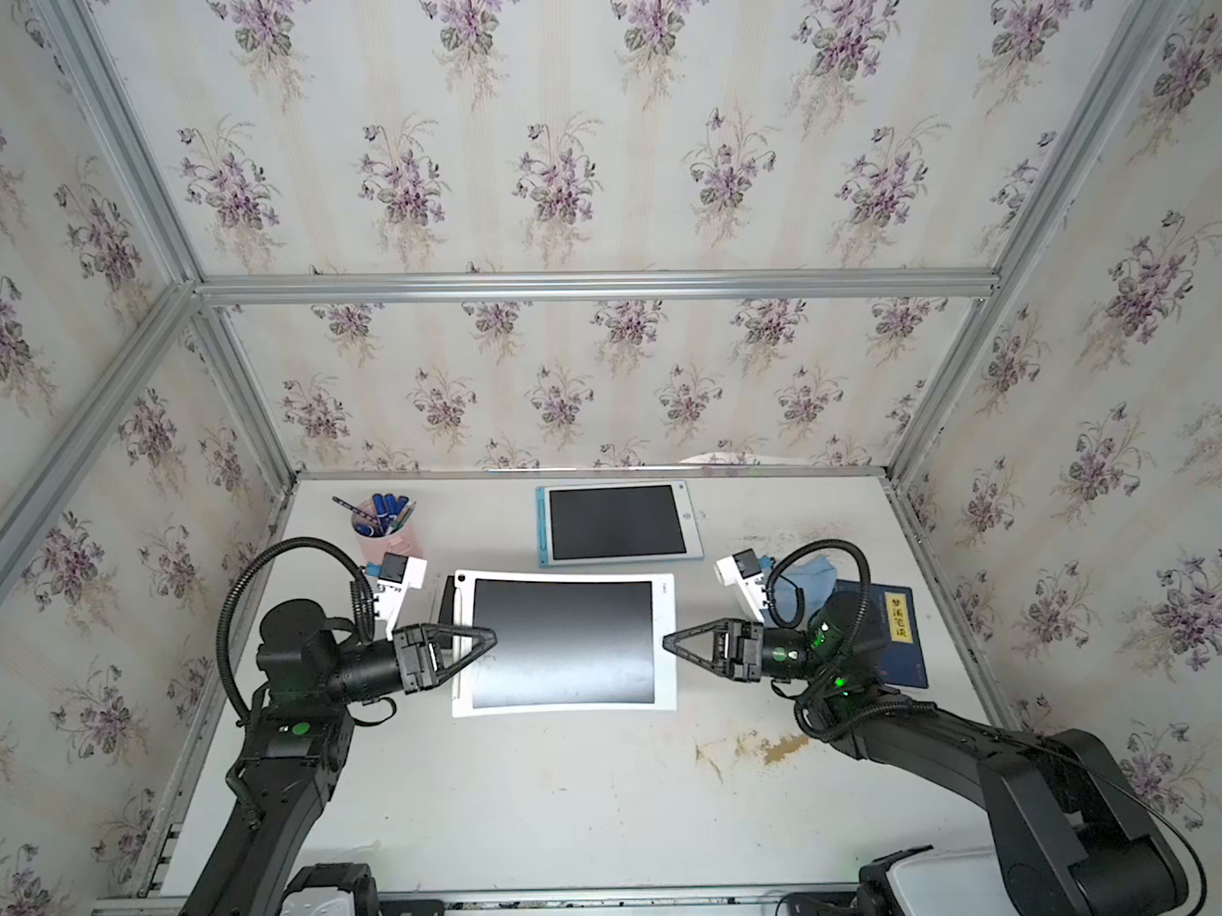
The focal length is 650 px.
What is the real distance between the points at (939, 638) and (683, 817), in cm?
51.5
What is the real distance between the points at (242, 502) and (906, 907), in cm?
112.8
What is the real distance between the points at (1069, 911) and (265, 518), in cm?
123.6
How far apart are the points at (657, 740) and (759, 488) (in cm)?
55.2
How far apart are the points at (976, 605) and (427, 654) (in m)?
0.920
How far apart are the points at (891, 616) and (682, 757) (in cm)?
41.4
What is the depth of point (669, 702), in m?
0.735
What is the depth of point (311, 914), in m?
0.594
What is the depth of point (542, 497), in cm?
119.8
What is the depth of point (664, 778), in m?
0.875
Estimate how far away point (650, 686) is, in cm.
73.5
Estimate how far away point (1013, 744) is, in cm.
49.8
